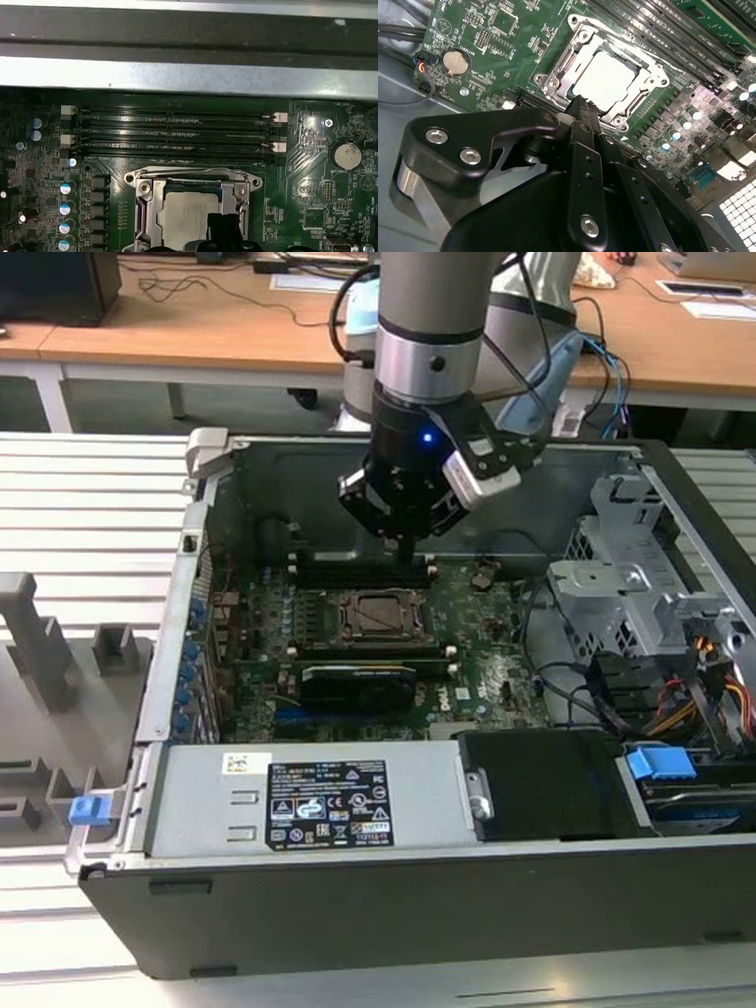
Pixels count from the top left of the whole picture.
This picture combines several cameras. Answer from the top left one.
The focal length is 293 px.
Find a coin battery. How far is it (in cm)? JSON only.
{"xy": [347, 153], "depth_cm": 21.1}
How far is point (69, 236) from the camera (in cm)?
21.4
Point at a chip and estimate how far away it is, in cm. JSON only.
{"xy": [185, 218], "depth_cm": 20.9}
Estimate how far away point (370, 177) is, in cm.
21.8
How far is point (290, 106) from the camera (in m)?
0.217
